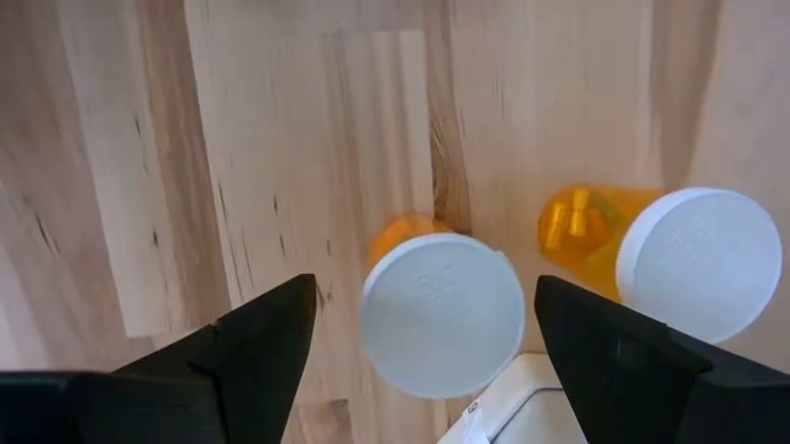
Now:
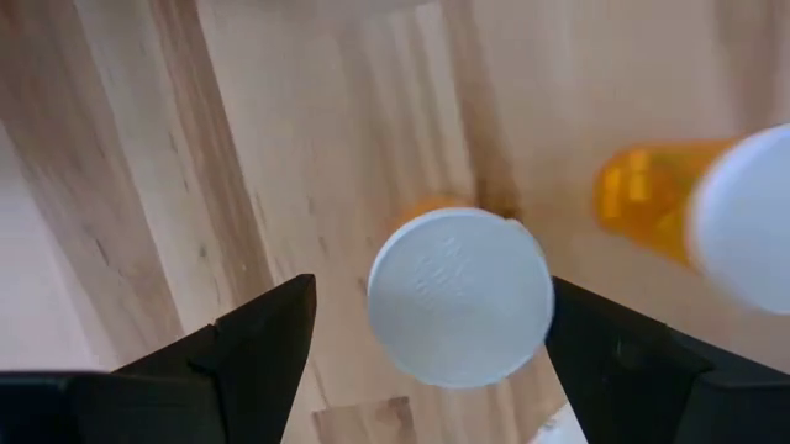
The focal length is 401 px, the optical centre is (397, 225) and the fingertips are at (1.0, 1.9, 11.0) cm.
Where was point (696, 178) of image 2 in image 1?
[628, 221]
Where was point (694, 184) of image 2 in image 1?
[625, 226]
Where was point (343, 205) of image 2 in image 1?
[308, 208]
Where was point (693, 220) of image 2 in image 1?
[621, 258]
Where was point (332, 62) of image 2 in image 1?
[314, 68]
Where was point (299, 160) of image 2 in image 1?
[269, 159]
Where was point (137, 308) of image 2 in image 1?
[72, 290]
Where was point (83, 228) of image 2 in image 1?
[21, 199]
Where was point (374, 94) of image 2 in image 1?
[351, 106]
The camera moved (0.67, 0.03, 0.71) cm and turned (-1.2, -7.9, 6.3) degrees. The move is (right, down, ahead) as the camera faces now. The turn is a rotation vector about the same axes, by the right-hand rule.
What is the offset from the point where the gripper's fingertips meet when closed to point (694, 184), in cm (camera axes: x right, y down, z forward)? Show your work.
Match in image 1: (625, 226)
Lens distortion: small
With the camera's turn undone = (625, 226) rotated by (1.2, 7.9, -6.3) degrees = (703, 187)
Disparity in x = 703 - 694 = 9 px, too small to triangulate
Estimated depth: about 9.6 cm
Right of the camera = (x - centre x) * depth / focal length = (694 - 397) * 9.6 / 401 = 7.1 cm
Down from the camera = (y - centre y) * depth / focal length = (184 - 225) * 9.6 / 401 = -1.0 cm
Offset = (right, down, depth) - fingertips = (7.1, -1.0, 9.6) - (1.0, 1.9, 11.0) = (6.1, -2.9, -1.4) cm
Would closing now pinch that exact spot? no
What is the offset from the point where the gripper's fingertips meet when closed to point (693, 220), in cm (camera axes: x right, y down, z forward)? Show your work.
Match in image 1: (621, 258)
Lens distortion: small
With the camera's turn undone = (621, 258) rotated by (1.2, 7.9, -6.3) degrees = (702, 222)
Disparity in x = 702 - 693 = 9 px, too small to triangulate
Estimated depth: about 9.2 cm
Right of the camera = (x - centre x) * depth / focal length = (693 - 397) * 9.2 / 401 = 6.8 cm
Down from the camera = (y - centre y) * depth / focal length = (220 - 225) * 9.2 / 401 = -0.1 cm
Offset = (right, down, depth) - fingertips = (6.8, -0.1, 9.2) - (1.0, 1.9, 11.0) = (5.8, -2.0, -1.8) cm
Would closing now pinch that exact spot? no
